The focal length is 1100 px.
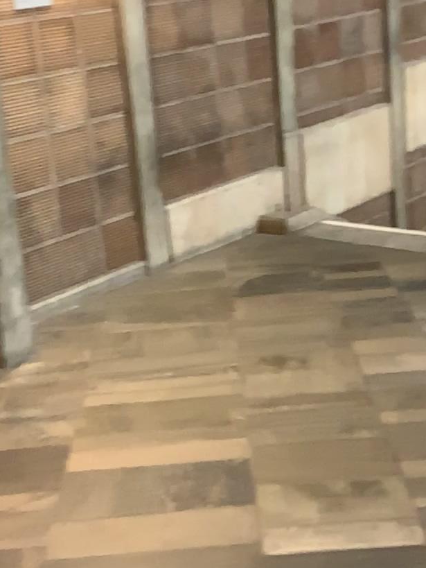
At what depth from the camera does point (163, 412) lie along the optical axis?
154 inches

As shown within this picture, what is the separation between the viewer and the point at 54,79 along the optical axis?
490cm

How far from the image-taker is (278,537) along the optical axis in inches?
121

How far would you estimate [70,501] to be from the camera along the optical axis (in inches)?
132

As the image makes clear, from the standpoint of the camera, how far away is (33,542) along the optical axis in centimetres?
315

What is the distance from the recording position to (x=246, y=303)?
489 centimetres

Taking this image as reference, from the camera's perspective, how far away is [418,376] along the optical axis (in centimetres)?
405
